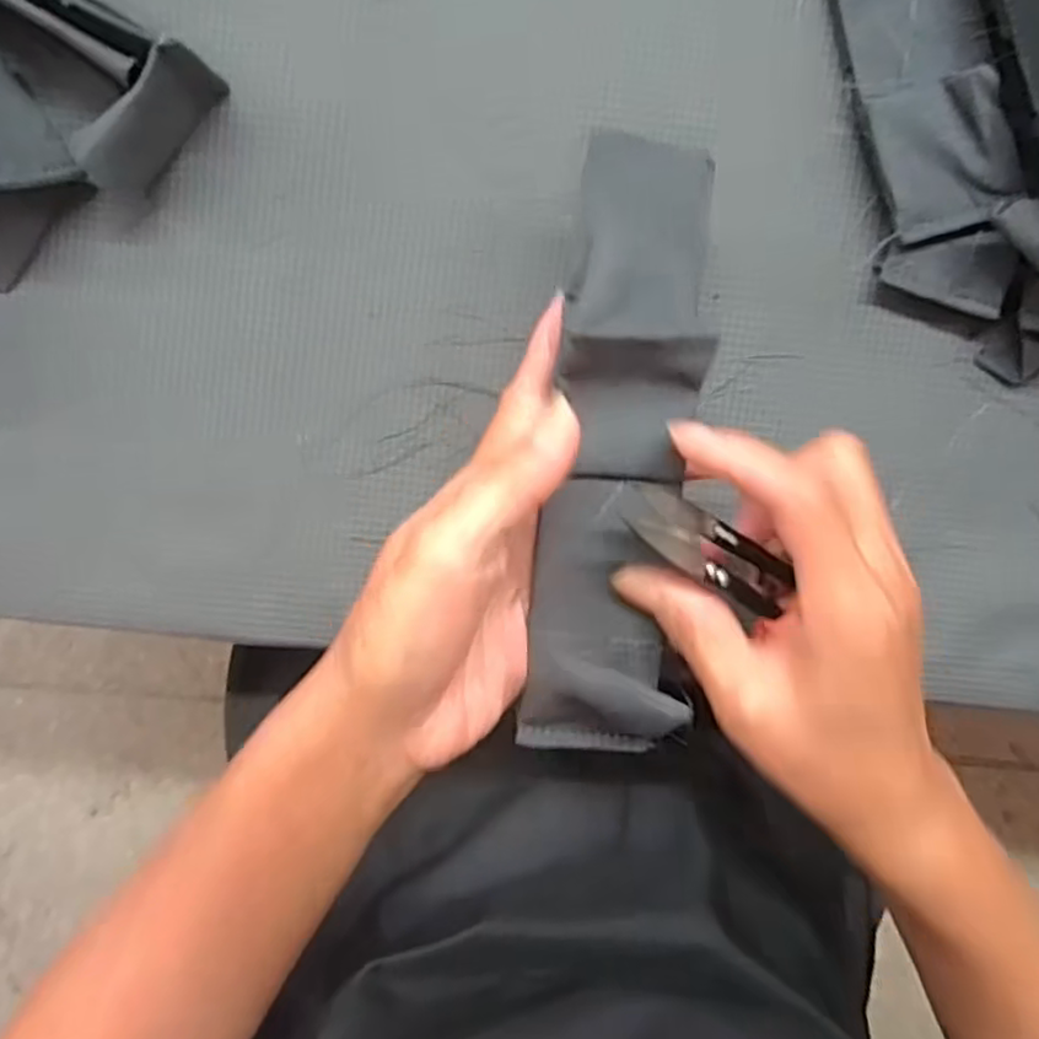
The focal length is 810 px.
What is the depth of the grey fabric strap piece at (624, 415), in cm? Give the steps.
Edges: (663, 143), (600, 749)
Actual size ≈ 18.8 cm
Apparent size = sqrt((663 - 600)^2 + (749 - 143)^2) = 609 px
Distance from the camera = focal length * actual size / apparent size = 810 * 18.8 / 609 = 25.0 cm
